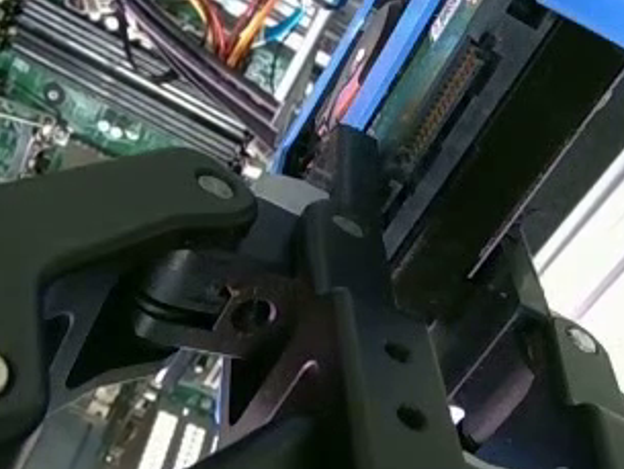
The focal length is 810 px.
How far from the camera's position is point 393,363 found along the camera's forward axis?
0.293ft

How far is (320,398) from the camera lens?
0.289 feet

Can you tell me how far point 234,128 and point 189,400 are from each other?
0.202 metres

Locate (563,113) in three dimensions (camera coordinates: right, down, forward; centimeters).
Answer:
(3.9, -1.9, 12.6)

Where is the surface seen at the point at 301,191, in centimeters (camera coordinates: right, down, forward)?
(-0.2, -0.7, 13.6)

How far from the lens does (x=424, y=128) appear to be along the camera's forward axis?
0.139 meters

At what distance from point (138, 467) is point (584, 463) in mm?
432

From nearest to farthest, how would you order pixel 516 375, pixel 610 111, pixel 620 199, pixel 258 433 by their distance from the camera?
pixel 258 433 < pixel 516 375 < pixel 610 111 < pixel 620 199

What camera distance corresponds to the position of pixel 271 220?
0.122m

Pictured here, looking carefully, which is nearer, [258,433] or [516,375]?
[258,433]

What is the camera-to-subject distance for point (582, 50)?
0.397ft

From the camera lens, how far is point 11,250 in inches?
3.29

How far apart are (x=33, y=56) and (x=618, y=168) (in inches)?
12.62

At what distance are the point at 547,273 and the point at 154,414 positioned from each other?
26.5 cm

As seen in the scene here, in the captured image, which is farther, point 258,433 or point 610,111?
point 610,111

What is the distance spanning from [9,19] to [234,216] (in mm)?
350

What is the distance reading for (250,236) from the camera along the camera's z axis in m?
0.115

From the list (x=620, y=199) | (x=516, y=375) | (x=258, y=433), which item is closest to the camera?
(x=258, y=433)

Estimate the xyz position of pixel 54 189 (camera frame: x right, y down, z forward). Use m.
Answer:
(-0.030, -0.005, 0.096)

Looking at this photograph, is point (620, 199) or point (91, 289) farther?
point (620, 199)

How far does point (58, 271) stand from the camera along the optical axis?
8.5 cm

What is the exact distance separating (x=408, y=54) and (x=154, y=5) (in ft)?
0.733

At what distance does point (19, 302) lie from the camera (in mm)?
78
